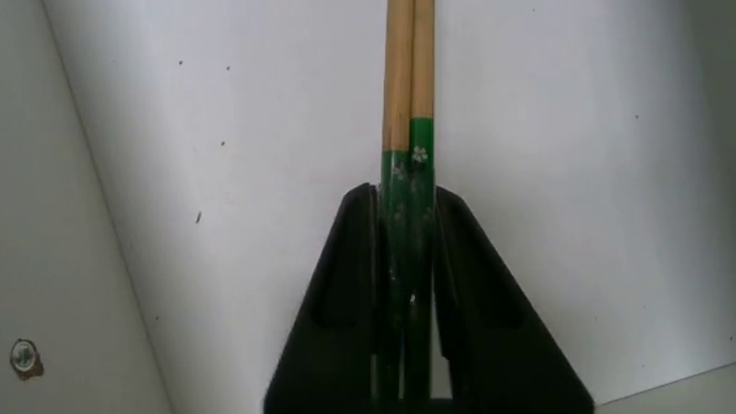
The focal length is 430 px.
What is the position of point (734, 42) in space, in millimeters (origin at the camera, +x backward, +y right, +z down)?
(-185, 161, -72)

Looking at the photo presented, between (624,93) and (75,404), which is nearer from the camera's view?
(75,404)

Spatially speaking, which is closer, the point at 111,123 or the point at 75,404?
the point at 75,404

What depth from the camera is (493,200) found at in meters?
0.176

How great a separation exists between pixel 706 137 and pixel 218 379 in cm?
23.5

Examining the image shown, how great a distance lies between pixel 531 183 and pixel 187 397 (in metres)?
0.170

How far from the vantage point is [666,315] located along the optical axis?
7.18 inches

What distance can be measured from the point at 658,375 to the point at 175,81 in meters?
0.236

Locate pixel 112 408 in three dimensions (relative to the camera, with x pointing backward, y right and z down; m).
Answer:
(-0.142, -0.086, 0.068)

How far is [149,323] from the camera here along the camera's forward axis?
0.176m

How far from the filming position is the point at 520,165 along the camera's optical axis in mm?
177

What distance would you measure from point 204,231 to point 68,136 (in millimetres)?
60

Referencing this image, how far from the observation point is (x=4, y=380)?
107mm

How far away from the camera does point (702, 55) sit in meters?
0.185

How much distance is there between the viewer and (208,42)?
0.545 ft

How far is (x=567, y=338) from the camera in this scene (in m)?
0.178

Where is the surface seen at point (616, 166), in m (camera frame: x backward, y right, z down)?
(-0.181, 0.106, -0.017)

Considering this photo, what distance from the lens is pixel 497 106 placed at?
0.176 meters

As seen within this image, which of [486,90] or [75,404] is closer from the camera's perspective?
[75,404]

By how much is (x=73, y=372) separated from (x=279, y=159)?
97 mm

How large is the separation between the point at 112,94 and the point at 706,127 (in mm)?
251
